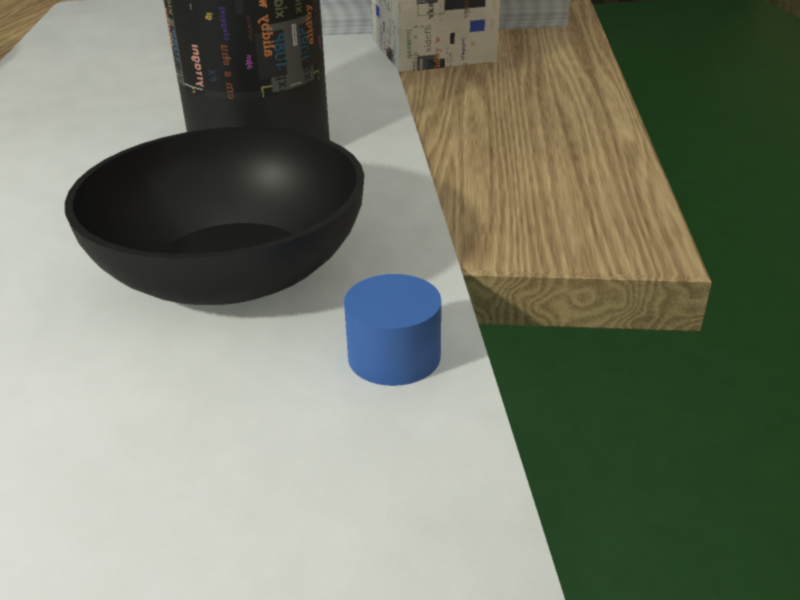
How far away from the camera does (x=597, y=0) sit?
12.519 ft

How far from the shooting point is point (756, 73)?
2.978m

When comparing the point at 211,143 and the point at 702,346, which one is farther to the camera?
the point at 702,346

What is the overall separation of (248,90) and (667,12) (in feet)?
12.202

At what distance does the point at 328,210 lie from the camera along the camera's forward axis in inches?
13.76

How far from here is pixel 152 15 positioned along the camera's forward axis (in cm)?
67.5

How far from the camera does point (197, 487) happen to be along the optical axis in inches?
9.44

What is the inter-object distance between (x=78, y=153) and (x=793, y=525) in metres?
1.209

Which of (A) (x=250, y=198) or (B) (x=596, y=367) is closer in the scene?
(A) (x=250, y=198)

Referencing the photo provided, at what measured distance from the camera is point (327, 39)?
23.99 inches

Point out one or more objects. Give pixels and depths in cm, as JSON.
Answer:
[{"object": "cylinder", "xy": [393, 329], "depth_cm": 26.3}]

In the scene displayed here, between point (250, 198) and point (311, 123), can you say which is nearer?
point (250, 198)

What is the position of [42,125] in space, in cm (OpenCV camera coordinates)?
(-20.9, -10.2, 47.8)

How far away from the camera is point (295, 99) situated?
0.405 meters

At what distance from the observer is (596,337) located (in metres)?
1.670

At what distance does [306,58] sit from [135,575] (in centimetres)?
26.8

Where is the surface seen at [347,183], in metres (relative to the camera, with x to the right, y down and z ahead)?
(-0.022, -0.049, 0.340)

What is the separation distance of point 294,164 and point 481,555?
207 mm
